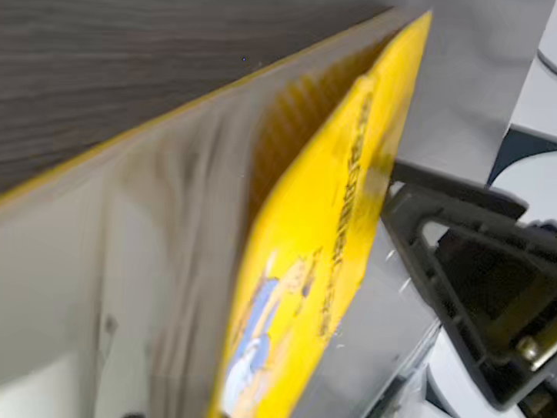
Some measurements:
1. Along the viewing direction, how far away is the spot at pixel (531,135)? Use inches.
About 30.1 inches
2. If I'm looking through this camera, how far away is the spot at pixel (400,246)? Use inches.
About 9.1 inches
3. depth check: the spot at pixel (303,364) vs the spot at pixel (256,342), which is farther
The spot at pixel (303,364)
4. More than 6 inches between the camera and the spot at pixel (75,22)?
No
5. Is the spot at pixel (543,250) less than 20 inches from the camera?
Yes
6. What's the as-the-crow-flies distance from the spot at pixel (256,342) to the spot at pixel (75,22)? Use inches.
About 3.7 inches
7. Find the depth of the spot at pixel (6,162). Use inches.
About 3.4 inches
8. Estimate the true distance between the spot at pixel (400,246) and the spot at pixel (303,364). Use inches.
About 2.4 inches
